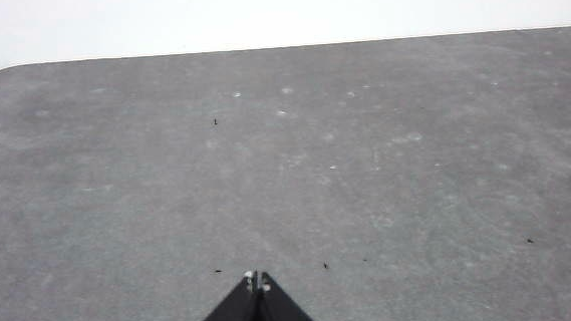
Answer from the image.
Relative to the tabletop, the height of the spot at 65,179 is 0 inches.
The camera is 8 inches above the tabletop.
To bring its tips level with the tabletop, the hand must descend 5 inches.
